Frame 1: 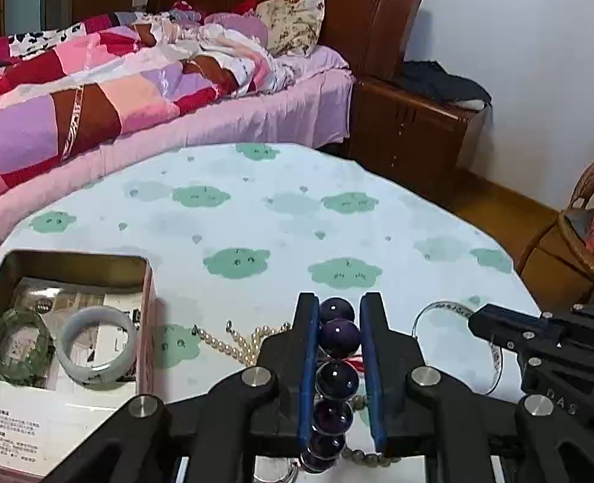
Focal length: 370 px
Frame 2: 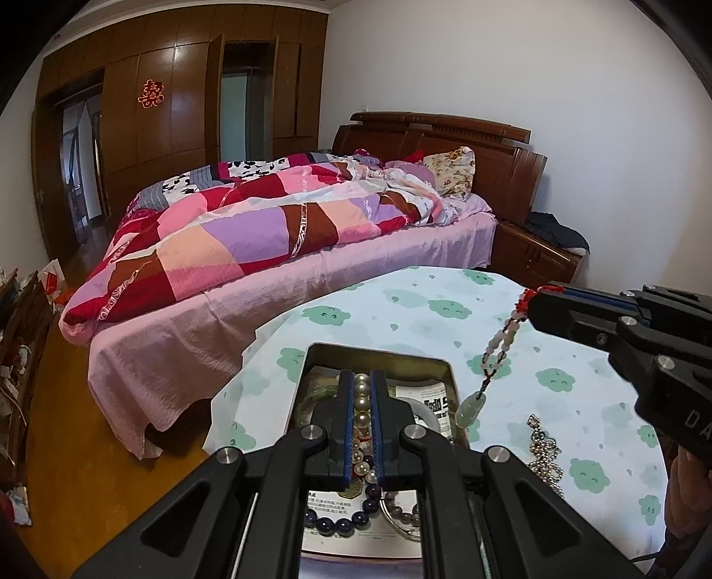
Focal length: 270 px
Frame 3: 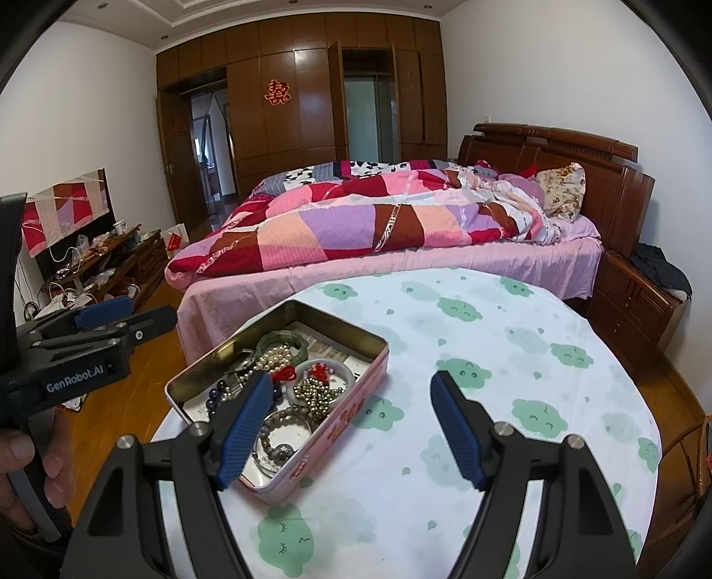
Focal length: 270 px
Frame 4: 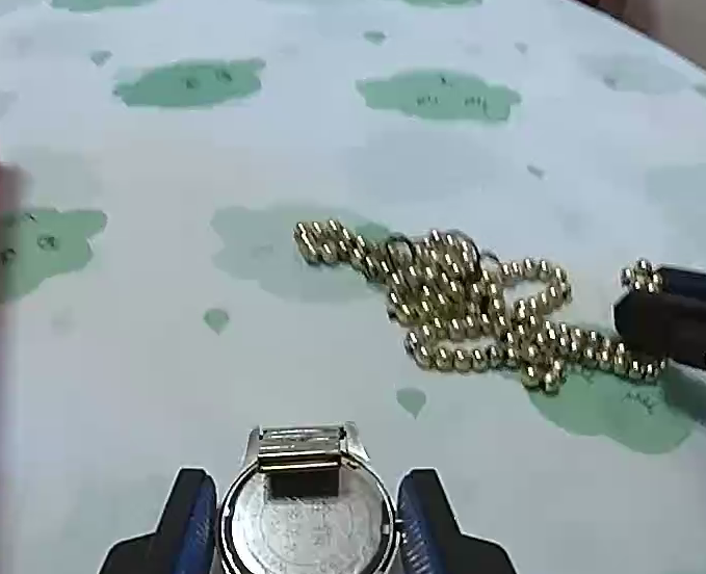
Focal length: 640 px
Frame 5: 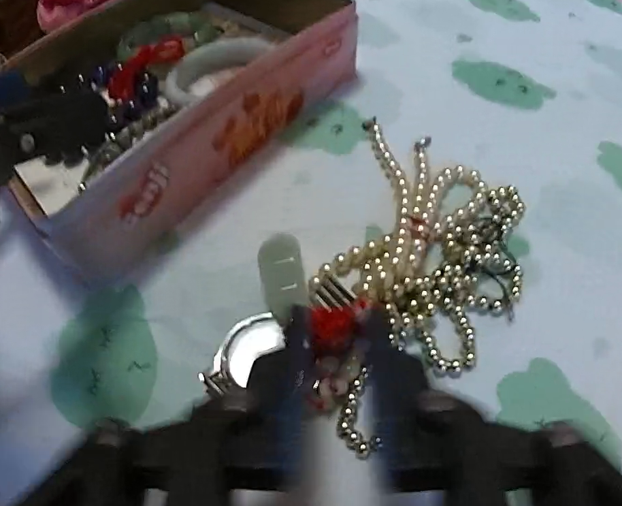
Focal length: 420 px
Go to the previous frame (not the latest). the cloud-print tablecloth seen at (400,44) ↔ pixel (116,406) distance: 0.23 m
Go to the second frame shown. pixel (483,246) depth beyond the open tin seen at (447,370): 1.13 m
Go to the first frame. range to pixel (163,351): 0.28 m
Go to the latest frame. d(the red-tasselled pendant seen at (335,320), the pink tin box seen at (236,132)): 0.10 m
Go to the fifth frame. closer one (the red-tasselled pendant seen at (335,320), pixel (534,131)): the red-tasselled pendant seen at (335,320)
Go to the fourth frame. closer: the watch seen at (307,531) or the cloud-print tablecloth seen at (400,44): the watch
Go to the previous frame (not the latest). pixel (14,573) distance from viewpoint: 0.12 m
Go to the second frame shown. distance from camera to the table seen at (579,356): 0.33 m
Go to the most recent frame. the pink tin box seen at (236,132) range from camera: 0.18 m
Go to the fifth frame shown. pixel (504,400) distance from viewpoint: 0.12 m
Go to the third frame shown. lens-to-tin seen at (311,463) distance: 0.21 m
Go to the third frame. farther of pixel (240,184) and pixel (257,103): pixel (240,184)
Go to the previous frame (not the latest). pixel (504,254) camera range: 0.21 m
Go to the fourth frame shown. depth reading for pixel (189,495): 0.11 m
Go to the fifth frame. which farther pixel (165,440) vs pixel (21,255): pixel (21,255)
